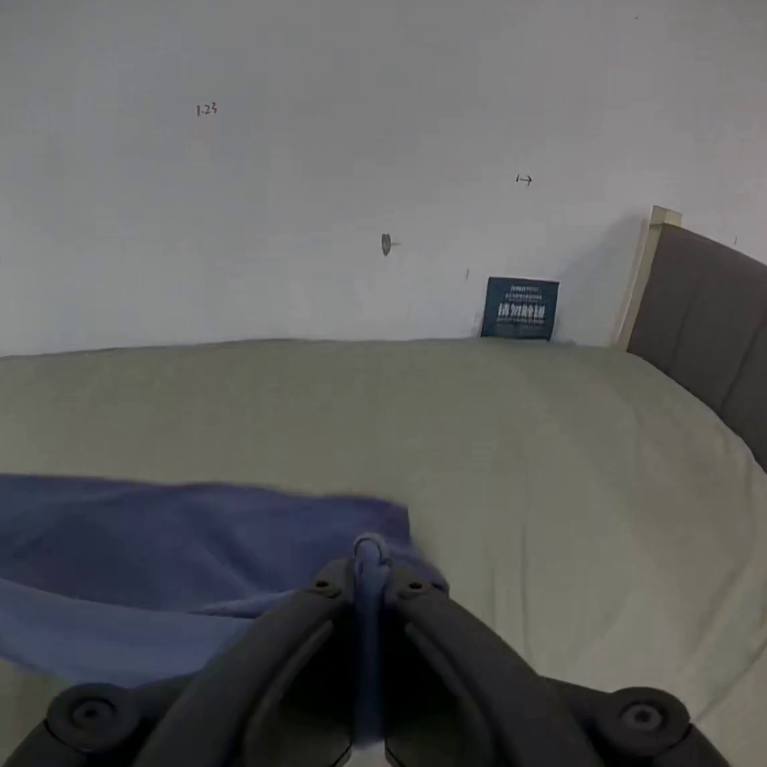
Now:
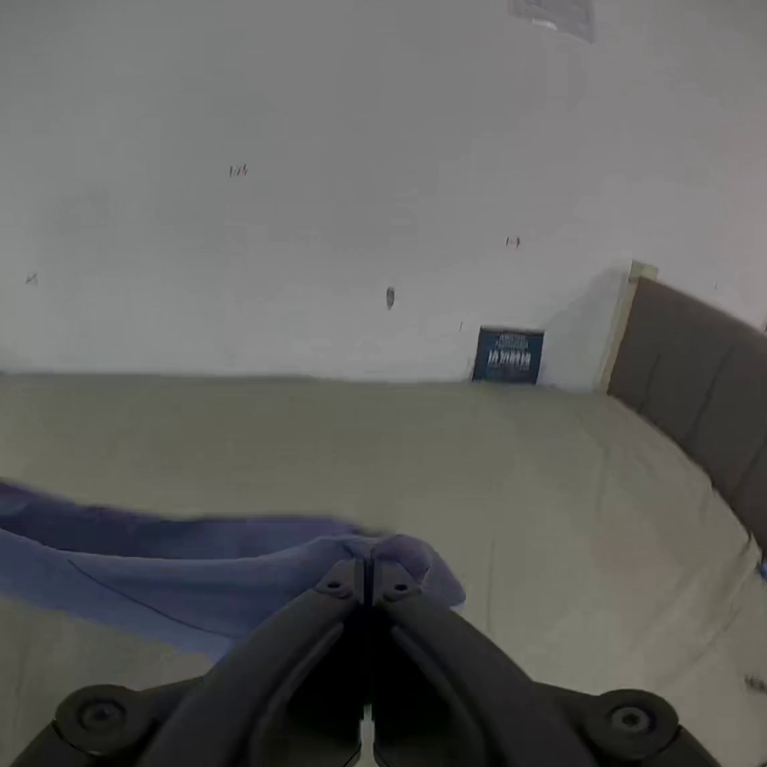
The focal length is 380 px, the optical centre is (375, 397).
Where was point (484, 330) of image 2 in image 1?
[492, 281]
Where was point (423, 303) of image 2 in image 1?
[423, 251]
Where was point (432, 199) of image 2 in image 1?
[431, 133]
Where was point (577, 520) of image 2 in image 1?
[617, 502]
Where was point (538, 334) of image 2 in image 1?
[552, 286]
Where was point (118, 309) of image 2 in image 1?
[84, 278]
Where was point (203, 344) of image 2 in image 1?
[177, 309]
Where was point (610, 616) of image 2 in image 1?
[660, 621]
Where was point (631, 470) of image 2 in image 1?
[668, 440]
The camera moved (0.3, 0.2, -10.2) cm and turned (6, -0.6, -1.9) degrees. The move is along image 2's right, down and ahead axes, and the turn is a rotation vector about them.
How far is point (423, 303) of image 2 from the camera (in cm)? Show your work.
Match in image 1: (423, 251)
Lens distortion: too large to triangulate
Depth: about 87.0 cm
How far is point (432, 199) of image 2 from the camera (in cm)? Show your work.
Match in image 1: (431, 133)
Lens distortion: too large to triangulate
Depth: about 75.4 cm
